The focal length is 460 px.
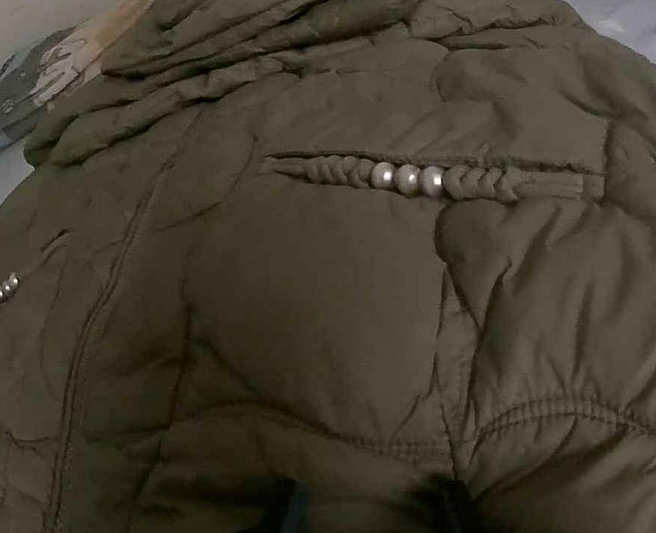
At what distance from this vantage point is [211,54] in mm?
304

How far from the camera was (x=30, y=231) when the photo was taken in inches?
11.56

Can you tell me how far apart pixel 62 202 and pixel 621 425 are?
34.7cm

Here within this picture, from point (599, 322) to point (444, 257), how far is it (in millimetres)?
51

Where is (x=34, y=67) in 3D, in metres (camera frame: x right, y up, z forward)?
(-0.646, 0.485, 0.806)

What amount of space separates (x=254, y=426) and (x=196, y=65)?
11.12 inches

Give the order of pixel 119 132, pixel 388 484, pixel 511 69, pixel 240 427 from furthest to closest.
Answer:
pixel 119 132, pixel 511 69, pixel 240 427, pixel 388 484

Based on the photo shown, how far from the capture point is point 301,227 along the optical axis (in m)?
0.17

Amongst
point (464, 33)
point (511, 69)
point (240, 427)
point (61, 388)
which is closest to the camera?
point (240, 427)

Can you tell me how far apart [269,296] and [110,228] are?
5.25 inches

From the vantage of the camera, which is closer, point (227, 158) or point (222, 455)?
point (222, 455)

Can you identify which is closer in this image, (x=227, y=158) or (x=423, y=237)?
(x=423, y=237)

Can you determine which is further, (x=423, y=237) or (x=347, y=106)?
(x=347, y=106)

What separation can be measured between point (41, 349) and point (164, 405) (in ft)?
0.30

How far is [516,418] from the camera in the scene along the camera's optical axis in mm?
104

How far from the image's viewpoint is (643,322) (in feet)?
0.34

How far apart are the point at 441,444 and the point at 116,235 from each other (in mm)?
192

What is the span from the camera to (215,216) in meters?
0.19

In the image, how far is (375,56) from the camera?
10.28 inches

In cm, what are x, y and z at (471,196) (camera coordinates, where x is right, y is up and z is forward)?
(4.9, 2.6, 15.4)

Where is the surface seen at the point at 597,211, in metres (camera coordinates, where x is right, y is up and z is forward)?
(0.085, 0.022, 0.131)

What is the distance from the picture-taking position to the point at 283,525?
0.285ft

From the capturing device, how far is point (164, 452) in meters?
0.14
